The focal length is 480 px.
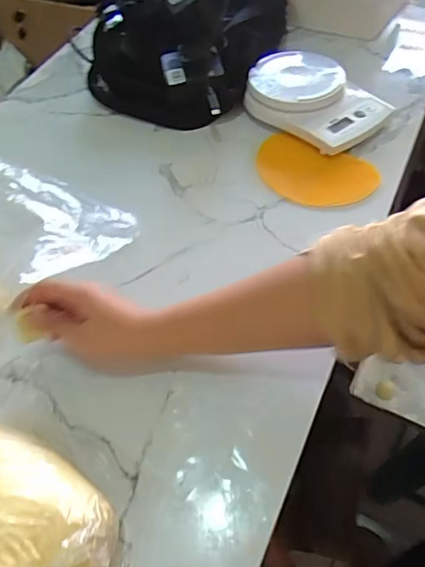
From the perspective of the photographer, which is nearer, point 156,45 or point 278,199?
point 278,199

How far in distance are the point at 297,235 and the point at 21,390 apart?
1.084 feet

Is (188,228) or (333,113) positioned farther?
(333,113)

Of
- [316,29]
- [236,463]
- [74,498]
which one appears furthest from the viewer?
[316,29]

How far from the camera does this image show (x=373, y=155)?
61.2cm

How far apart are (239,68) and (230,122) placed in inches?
2.87

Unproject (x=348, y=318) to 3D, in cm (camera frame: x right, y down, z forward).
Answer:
(10.0, 2.6, 35.8)

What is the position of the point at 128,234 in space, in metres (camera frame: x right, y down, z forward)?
(-0.097, -0.056, 0.550)

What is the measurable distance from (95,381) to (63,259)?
0.437 ft

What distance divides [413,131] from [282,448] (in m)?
0.458

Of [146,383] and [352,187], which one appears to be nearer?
[146,383]

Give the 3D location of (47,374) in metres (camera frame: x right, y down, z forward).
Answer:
(-0.161, 0.089, 0.465)

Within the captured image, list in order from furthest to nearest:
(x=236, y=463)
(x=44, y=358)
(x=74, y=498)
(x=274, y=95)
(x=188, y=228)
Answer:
(x=274, y=95) > (x=188, y=228) > (x=44, y=358) > (x=236, y=463) > (x=74, y=498)

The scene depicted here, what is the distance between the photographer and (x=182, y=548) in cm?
38.1

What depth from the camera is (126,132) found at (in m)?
0.691

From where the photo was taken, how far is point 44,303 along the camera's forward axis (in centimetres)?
44.9

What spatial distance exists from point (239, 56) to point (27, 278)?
43.0 cm

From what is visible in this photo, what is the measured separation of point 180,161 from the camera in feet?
2.062

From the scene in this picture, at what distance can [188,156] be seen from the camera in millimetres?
634

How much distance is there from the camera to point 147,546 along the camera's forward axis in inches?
14.97

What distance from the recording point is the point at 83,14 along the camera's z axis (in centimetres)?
101.1

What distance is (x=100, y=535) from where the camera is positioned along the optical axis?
13.64 inches

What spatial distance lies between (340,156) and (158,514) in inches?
17.84
